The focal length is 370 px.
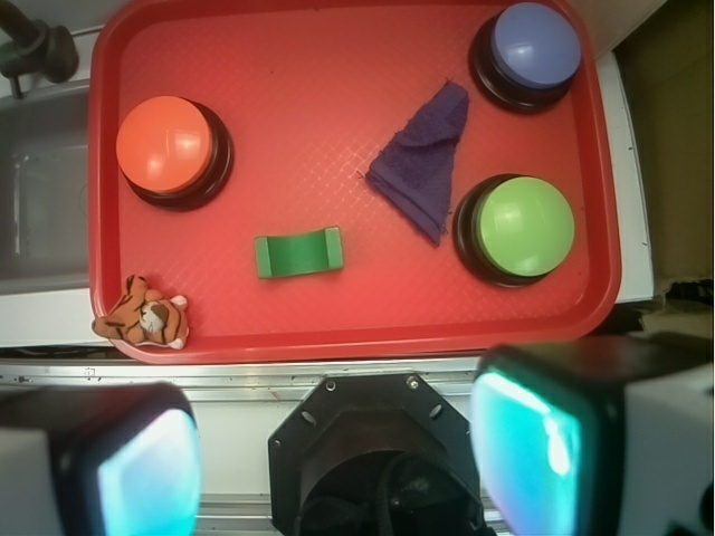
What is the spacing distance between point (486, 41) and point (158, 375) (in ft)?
1.188

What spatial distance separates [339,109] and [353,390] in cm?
21.8

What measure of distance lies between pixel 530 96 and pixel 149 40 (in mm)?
313

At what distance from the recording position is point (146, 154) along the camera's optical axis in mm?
251

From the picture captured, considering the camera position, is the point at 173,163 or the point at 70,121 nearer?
the point at 173,163

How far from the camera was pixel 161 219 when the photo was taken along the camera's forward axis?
0.939 feet

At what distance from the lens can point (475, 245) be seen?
0.887ft

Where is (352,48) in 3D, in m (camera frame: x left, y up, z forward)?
(-0.011, 0.183, 0.293)

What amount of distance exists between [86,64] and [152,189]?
0.150 metres

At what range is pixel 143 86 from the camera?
0.947ft

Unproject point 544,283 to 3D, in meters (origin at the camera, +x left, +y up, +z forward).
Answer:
(-0.164, -0.008, 0.290)

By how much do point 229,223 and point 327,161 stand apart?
0.091 m

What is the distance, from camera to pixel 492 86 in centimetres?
28.4

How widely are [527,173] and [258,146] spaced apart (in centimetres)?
21.7

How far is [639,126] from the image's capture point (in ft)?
0.975

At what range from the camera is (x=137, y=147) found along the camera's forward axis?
251mm

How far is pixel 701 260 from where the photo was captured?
26.0 cm

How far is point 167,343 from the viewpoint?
267 mm

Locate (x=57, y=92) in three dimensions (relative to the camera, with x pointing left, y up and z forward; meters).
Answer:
(0.242, 0.156, 0.291)

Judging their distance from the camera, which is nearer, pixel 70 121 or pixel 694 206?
pixel 694 206
